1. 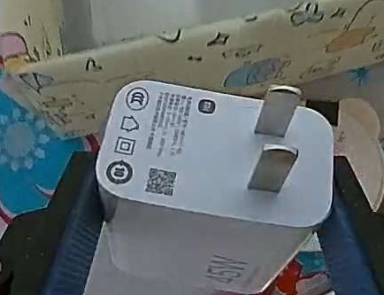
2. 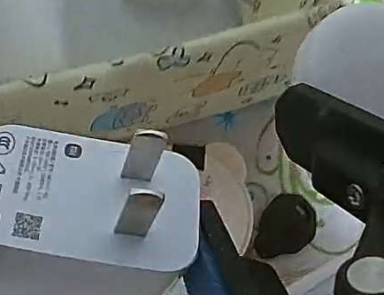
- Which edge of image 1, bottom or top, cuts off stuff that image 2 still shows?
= top
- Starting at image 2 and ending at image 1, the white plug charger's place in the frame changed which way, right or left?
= right
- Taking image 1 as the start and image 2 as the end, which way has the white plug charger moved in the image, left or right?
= left
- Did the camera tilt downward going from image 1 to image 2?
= no
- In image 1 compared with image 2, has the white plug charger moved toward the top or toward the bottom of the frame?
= toward the top
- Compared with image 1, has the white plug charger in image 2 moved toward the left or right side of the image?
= left
